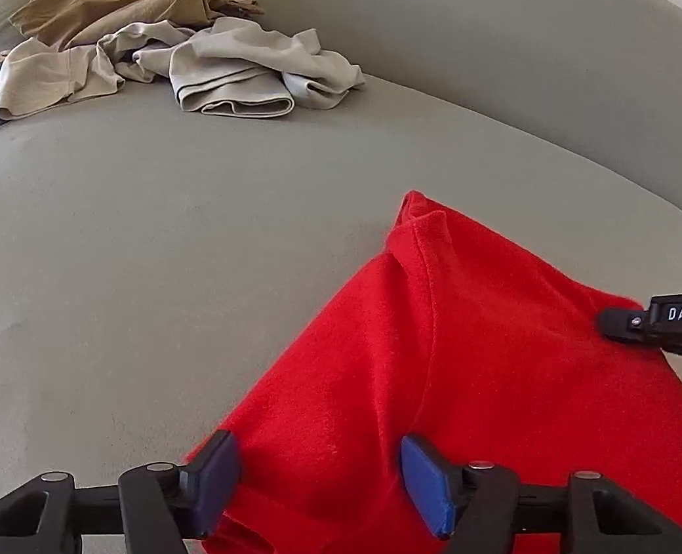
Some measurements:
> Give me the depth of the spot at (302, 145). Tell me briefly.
The camera is 14.3 inches from the spot at (302, 145).
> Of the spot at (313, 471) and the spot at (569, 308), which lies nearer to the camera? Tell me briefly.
Looks like the spot at (313, 471).
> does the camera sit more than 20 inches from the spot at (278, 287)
no
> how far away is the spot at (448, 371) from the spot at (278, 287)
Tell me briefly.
Close to 3.9 inches.
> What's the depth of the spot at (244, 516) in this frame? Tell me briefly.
Depth: 4.6 inches.
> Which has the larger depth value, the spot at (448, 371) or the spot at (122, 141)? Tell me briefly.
It would be the spot at (122, 141).
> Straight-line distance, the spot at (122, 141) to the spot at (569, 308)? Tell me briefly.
12.3 inches
